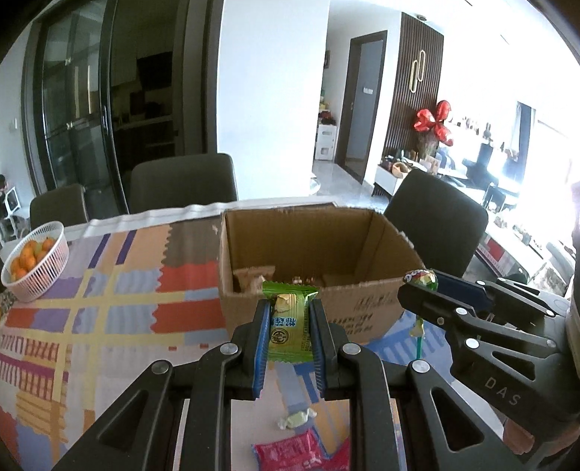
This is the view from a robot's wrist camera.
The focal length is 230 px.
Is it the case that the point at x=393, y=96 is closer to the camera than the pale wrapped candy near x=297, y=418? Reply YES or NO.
NO
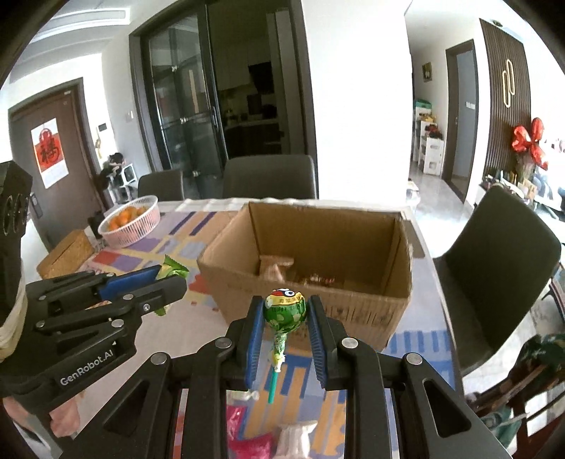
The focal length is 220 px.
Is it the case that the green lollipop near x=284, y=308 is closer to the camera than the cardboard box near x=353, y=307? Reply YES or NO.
YES
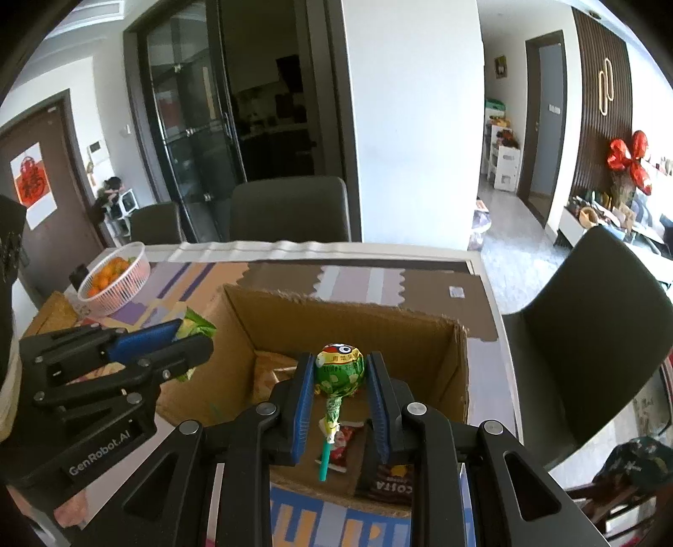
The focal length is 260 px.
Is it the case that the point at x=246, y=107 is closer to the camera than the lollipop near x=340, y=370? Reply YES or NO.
NO
